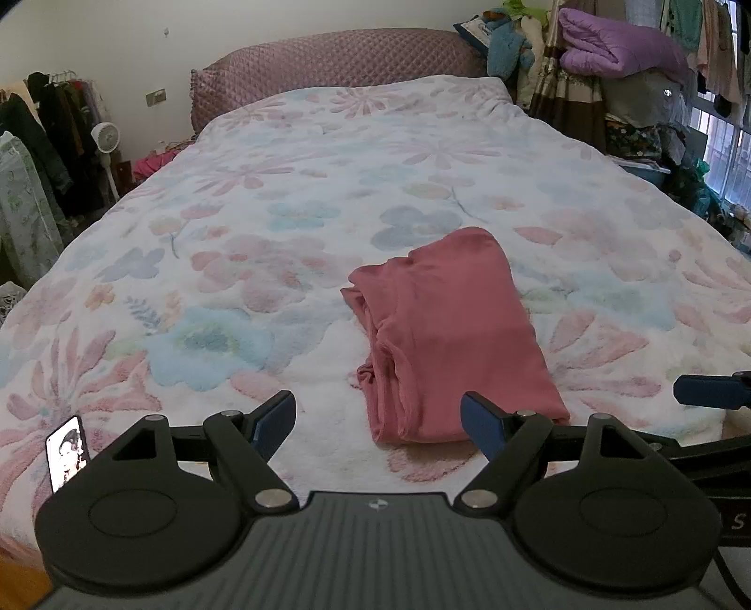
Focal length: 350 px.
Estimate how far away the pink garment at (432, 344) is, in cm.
37.3
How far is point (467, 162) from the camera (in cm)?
87.6
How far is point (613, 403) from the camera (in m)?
0.290
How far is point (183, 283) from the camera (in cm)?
51.8
